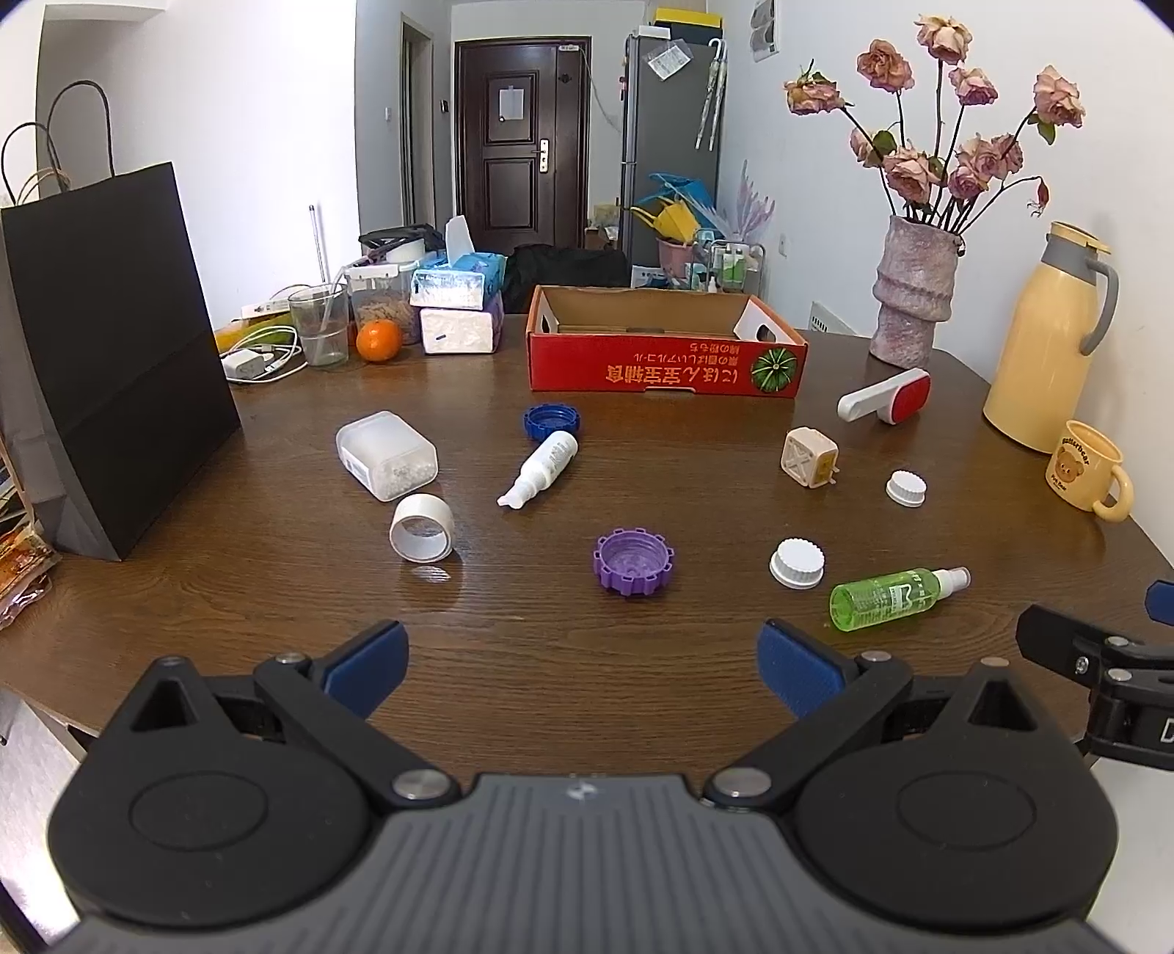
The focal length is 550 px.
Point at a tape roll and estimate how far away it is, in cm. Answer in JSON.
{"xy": [422, 531], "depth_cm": 38.1}
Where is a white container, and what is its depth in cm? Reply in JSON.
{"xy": [389, 459], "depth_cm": 44.1}
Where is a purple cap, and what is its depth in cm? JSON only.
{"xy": [633, 561], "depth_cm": 38.4}
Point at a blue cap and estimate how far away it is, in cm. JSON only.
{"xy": [536, 425], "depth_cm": 51.9}
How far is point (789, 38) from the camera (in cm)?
151.3
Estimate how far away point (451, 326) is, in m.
0.71
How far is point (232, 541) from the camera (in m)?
0.40
